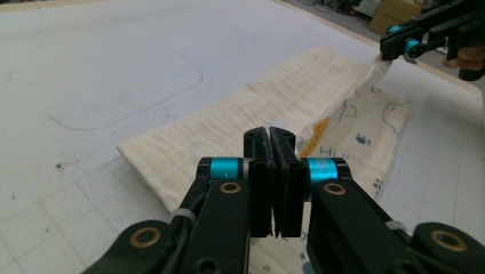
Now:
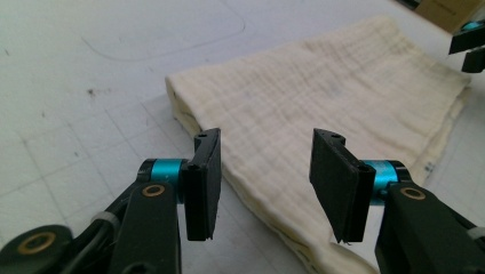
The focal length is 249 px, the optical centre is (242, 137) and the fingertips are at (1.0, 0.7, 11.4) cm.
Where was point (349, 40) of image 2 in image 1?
[287, 74]
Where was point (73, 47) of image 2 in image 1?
[40, 124]
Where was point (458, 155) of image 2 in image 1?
[406, 166]
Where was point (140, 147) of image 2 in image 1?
[109, 212]
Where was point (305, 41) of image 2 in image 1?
[247, 84]
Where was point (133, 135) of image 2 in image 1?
[102, 201]
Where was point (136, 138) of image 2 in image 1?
[105, 204]
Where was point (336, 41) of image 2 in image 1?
[275, 77]
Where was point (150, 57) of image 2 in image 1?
[114, 122]
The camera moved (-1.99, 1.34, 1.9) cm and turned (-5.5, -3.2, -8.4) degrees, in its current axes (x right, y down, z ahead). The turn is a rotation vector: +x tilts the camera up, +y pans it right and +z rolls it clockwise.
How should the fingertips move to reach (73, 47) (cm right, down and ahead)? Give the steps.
Same point in image 1: (40, 124)
Lens distortion: small
With the camera's turn undone = (40, 124) rotated by (5.5, 3.2, 8.4) degrees = (65, 73)
Disparity in y = 73 - 47 = 26 px
Pixels from centre = 73 - 137 = -64 px
Depth = (focal length · move down - pixels from centre · move ahead) / disparity = (249 · 1.34 - (-64) · 1.9) / 26 = (333.66 - (-121.6)) / 26 = 455.26 / 26 = 17.5 cm
Right of the camera = (x - centre x) · depth / focal length = (73 - 242) · 17.5 / 249 = -11.9 cm
Down from the camera = (y - centre y) · depth / focal length = (47 - 137) · 17.5 / 249 = -6.3 cm
From the fingertips = (right, down, depth) - fingertips = (-11.9, -6.3, 17.5) - (1.0, 0.7, 11.4) = (-12.9, -7.0, 6.1) cm
Between the fingers? no
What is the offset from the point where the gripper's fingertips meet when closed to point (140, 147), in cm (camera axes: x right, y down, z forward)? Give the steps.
Same point in image 1: (109, 212)
Lens distortion: small
With the camera's turn undone = (109, 212) rotated by (5.5, 3.2, 8.4) degrees = (121, 167)
Disparity in y = 167 - 147 = 20 px
Pixels from centre = 167 - 137 = 30 px
Depth = (focal length · move down - pixels from centre · move ahead) / disparity = (249 · 1.34 - 30 · 1.9) / 20 = (333.66 - 57) / 20 = 276.66 / 20 = 13.8 cm
Right of the camera = (x - centre x) · depth / focal length = (140 - 242) · 13.8 / 249 = -5.7 cm
Down from the camera = (y - centre y) · depth / focal length = (147 - 137) · 13.8 / 249 = 0.6 cm
From the fingertips = (right, down, depth) - fingertips = (-5.7, 0.6, 13.8) - (1.0, 0.7, 11.4) = (-6.7, -0.1, 2.4) cm
Between the fingers? no
